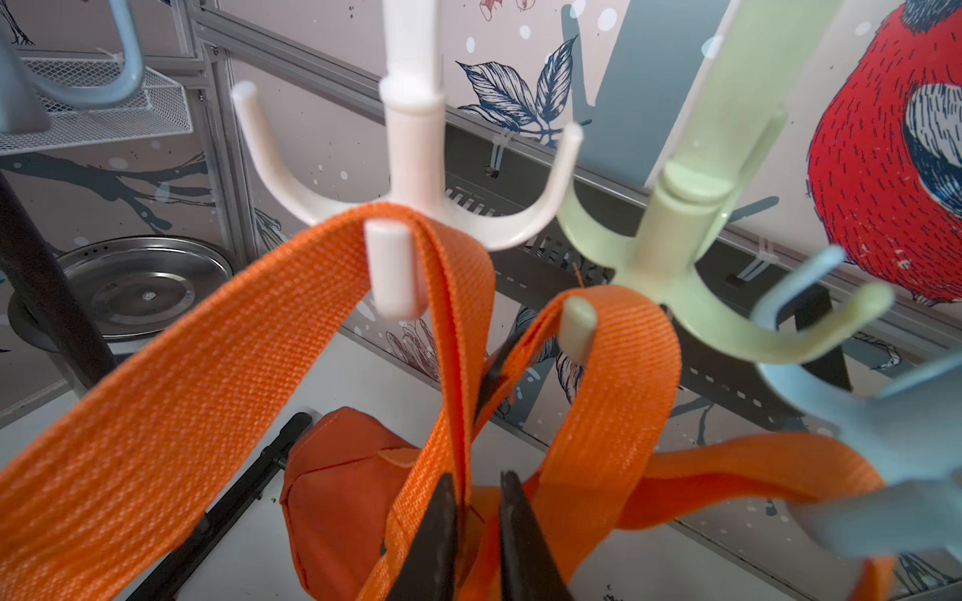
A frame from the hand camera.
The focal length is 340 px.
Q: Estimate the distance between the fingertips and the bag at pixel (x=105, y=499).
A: 8.3cm
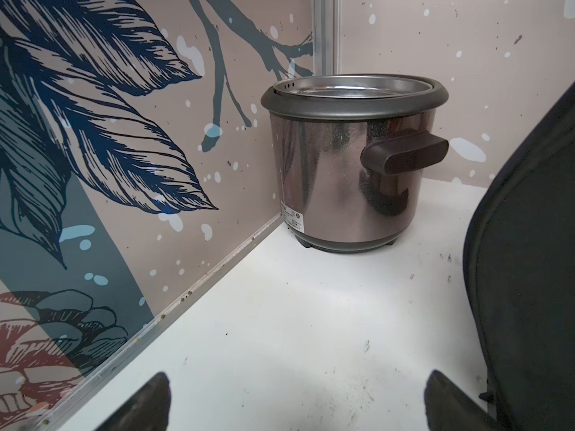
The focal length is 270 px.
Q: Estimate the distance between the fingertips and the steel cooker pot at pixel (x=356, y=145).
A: 20.8cm
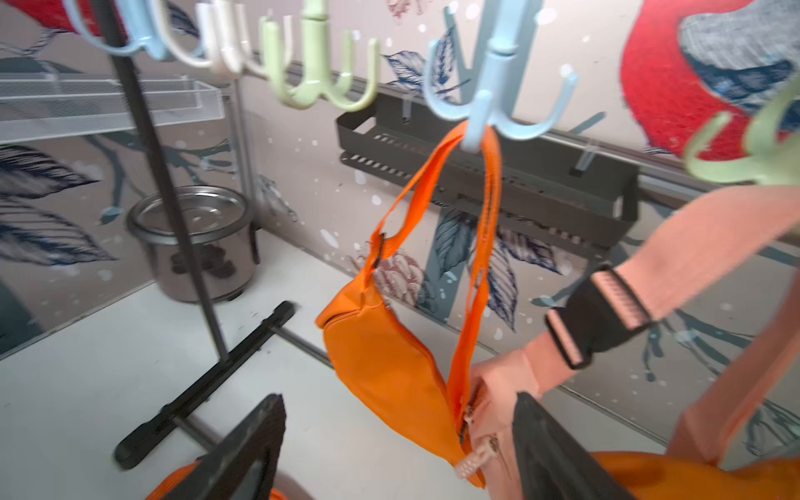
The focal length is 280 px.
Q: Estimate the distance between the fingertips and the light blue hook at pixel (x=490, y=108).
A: 13.9cm
